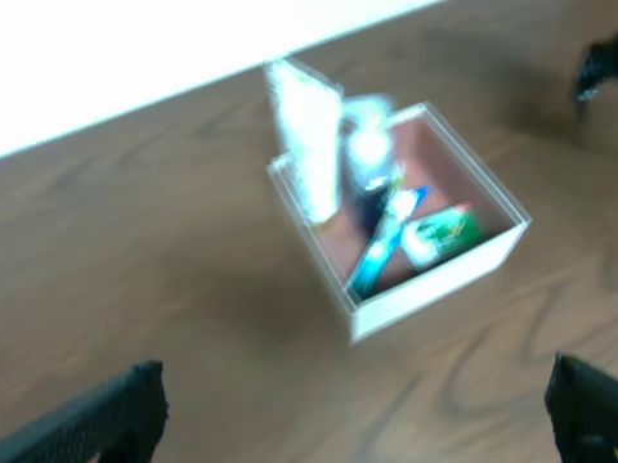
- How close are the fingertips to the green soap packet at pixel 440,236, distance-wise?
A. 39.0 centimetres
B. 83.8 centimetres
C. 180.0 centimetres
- A
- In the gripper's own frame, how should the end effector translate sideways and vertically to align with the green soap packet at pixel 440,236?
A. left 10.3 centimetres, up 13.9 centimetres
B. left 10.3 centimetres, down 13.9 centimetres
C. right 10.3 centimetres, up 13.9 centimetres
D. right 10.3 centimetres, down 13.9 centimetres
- D
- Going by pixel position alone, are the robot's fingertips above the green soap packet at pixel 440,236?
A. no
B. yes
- A
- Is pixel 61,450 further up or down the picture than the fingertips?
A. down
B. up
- A
